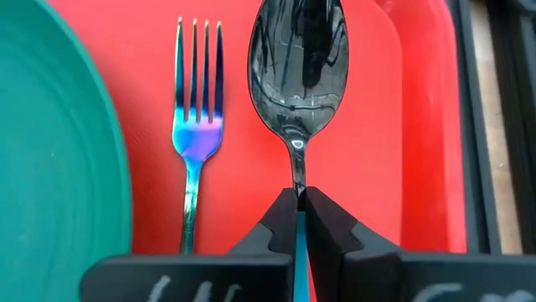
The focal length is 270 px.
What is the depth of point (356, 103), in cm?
15.8
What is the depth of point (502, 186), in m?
0.148
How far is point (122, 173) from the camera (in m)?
0.096
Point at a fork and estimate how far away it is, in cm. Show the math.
Location: (198, 128)
Endpoints: (171, 135), (221, 138)
Size in pixels = √((221 − 171)² + (138 − 135)²) = 50 px
Physical size ≈ 2.4 cm
Depth = focal length × physical size ÷ size in pixels = 270 × 2.4 ÷ 50 = 13.0 cm
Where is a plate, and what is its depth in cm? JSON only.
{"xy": [65, 184], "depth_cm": 11.4}
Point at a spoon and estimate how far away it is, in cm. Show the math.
Location: (298, 43)
Endpoints: (251, 98), (341, 98)
Size in pixels = 341 − 251 = 90 px
Physical size ≈ 3.7 cm
Depth = focal length × physical size ÷ size in pixels = 270 × 3.7 ÷ 90 = 11.1 cm
